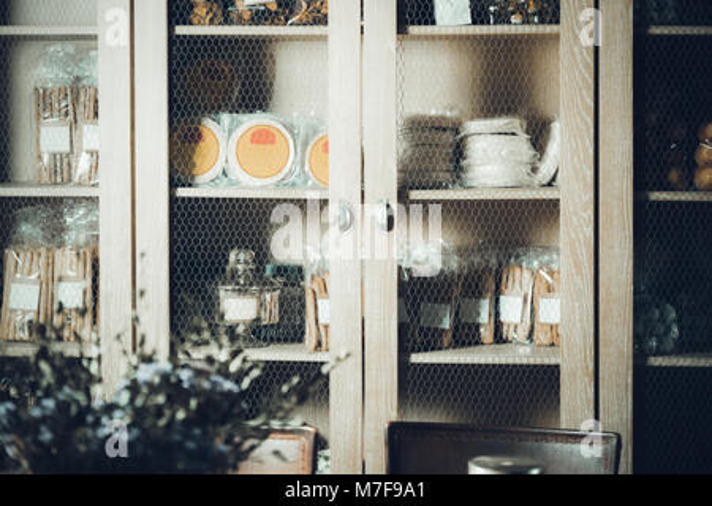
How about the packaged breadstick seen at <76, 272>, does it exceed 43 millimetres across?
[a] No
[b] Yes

[b]

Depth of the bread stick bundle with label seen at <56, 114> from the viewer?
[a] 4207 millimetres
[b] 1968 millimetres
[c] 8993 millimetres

[b]

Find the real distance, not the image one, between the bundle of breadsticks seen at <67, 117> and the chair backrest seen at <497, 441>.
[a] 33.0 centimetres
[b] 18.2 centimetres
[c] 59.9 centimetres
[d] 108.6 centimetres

[d]

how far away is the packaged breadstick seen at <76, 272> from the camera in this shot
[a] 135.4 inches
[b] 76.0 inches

[b]

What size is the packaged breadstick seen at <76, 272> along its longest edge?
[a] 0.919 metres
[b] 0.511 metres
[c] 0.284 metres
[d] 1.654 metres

[c]

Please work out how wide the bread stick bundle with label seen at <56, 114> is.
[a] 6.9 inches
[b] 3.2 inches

[b]

